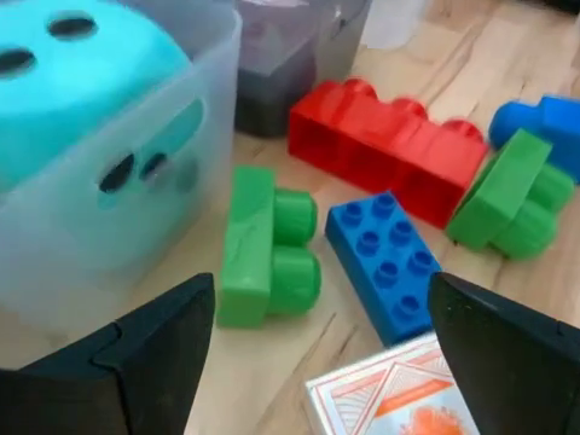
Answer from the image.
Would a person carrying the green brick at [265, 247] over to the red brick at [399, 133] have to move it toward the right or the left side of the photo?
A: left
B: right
B: right
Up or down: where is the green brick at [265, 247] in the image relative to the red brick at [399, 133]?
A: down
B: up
A: down
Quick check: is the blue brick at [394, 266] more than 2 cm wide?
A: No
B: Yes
B: Yes
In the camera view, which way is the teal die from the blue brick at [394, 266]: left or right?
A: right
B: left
B: left
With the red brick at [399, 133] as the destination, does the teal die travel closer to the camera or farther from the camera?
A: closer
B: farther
B: farther
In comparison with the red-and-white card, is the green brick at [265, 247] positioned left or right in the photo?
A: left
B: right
A: left
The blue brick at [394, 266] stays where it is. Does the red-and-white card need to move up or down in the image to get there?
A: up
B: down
A: up
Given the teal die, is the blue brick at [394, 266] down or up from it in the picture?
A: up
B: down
B: down
